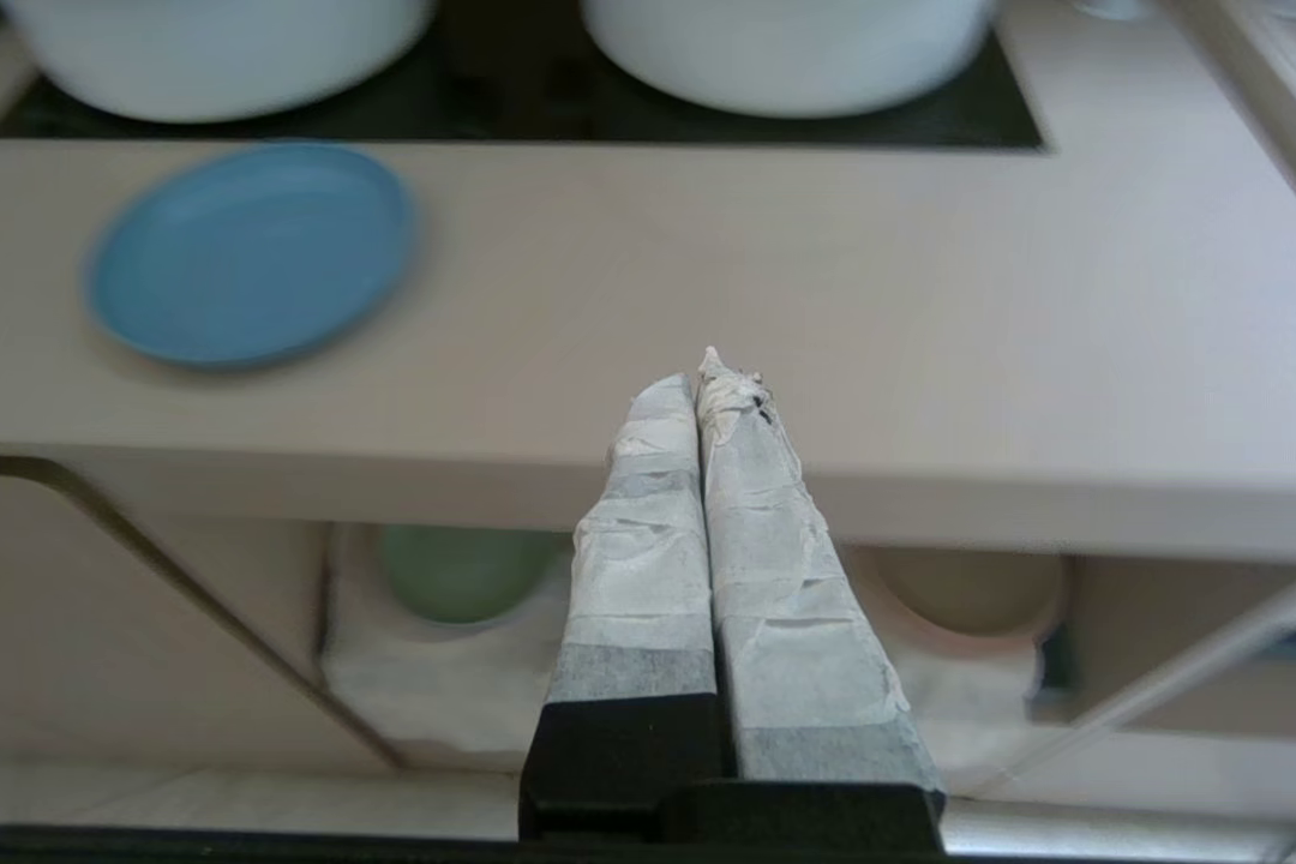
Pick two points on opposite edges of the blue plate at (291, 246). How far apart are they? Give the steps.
Physical span ≈ 19.1 cm
Edge pixels: (93, 312), (412, 206)
Apparent span = √((412 - 93)² + (312 - 206)²) = 336 px
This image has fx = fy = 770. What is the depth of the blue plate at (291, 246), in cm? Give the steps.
Distance = focal length · physical span / apparent span = 770 · 19.1 / 336 = 43.8 cm
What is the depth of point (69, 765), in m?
1.15
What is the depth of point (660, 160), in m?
0.52
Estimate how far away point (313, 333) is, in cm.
43.4
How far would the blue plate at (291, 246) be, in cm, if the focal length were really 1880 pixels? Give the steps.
Distance = focal length · physical span / apparent span = 1880 · 19.1 / 336 = 106.9 cm
